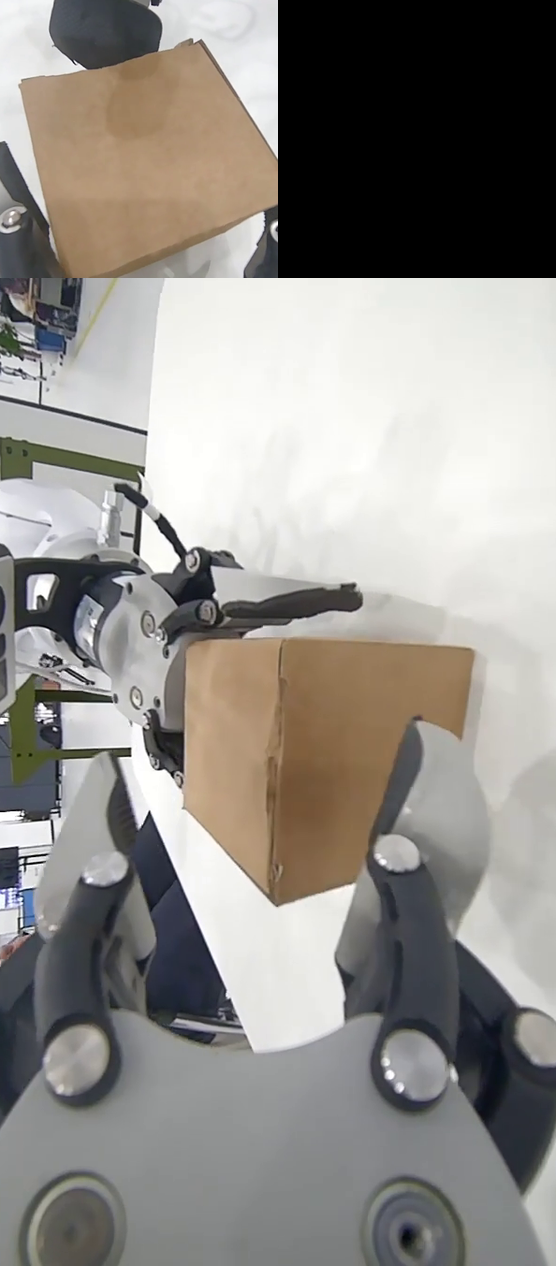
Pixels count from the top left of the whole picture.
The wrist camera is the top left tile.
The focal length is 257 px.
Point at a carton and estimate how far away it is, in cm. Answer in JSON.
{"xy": [148, 166], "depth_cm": 8.2}
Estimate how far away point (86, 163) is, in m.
0.082
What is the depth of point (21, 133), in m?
0.181
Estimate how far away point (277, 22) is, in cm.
25.6
